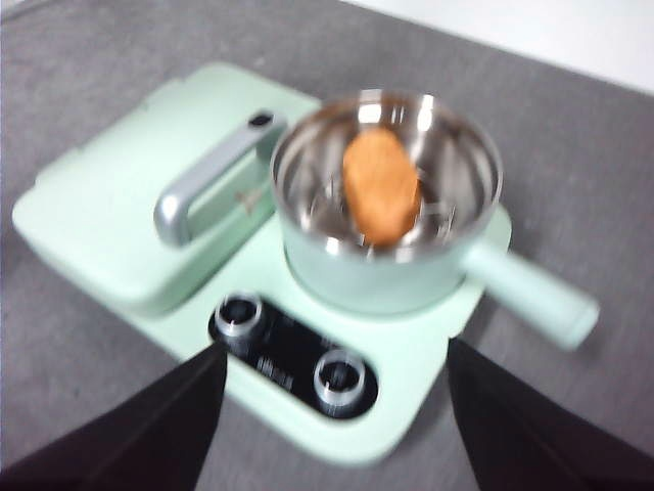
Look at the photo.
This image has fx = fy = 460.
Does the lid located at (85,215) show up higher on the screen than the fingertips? yes
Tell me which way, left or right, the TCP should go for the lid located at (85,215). left
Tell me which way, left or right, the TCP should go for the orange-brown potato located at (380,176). right
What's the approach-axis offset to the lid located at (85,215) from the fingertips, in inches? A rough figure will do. 10
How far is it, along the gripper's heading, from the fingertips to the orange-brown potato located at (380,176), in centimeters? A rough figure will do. 20
